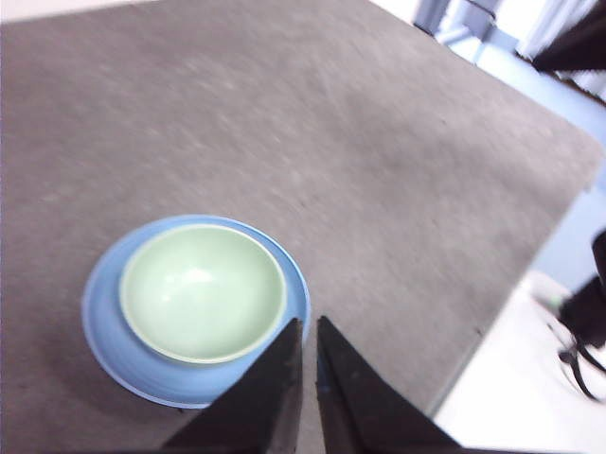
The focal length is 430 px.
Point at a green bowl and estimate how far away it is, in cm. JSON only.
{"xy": [203, 288], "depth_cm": 42.6}
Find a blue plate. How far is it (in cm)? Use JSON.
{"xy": [158, 378], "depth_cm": 36.2}
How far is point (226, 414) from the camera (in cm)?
7.6
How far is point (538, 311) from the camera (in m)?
0.511
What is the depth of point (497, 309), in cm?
50.4
